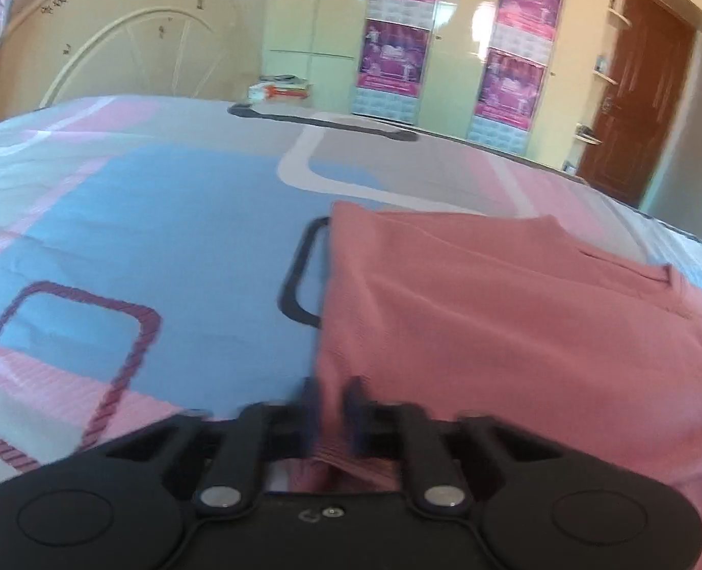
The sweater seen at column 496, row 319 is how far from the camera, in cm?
About 20.2 cm
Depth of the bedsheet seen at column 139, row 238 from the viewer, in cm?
About 21.8 cm
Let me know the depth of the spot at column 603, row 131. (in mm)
About 2395 mm
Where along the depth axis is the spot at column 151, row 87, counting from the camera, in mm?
About 1006 mm
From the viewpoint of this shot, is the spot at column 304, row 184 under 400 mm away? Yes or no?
Yes
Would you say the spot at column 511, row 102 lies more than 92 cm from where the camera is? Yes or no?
Yes
